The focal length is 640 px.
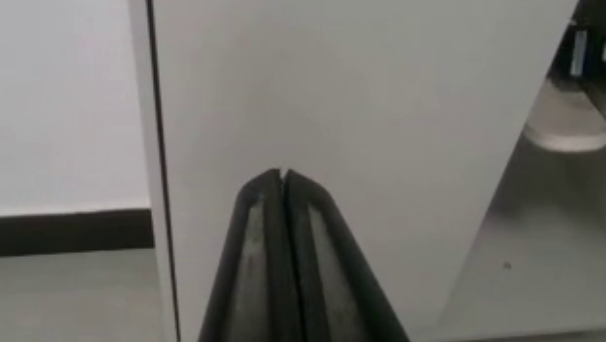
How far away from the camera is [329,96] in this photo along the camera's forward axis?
13.18 inches

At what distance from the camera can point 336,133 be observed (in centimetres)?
35.3

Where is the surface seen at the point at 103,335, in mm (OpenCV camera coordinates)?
(-203, 166, 615)

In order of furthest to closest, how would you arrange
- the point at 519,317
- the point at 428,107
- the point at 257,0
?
the point at 519,317
the point at 428,107
the point at 257,0

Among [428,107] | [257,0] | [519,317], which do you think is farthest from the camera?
[519,317]

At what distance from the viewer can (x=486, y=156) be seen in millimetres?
389

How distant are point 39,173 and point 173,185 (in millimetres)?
313

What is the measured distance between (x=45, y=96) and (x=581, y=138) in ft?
1.406

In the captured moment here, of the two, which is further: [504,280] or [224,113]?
[504,280]

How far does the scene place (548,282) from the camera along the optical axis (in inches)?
23.04

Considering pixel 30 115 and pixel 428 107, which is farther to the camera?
pixel 30 115

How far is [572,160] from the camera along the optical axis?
2.210 ft

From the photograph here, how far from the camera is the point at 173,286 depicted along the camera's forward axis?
41.6 centimetres

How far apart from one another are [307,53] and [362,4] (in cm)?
3.3

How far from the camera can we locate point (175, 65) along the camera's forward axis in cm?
30.3

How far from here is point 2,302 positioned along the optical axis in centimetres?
62.3

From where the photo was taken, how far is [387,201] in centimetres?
39.8

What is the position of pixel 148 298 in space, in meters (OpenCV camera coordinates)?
(-0.164, 0.134, 0.648)

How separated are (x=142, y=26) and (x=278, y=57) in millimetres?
67

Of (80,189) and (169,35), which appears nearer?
(169,35)

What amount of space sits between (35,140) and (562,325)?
500 millimetres

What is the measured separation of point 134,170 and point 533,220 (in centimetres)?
38.8

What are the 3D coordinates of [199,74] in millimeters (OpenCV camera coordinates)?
(-52, -47, 310)
